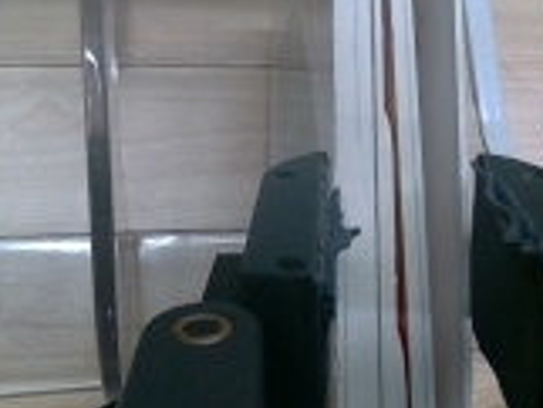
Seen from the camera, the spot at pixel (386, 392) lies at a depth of nine centimetres.
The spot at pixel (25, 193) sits twenty-three centimetres from the camera.
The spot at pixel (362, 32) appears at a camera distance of ten centimetres.
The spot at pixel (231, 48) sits twenty-five centimetres from the camera.
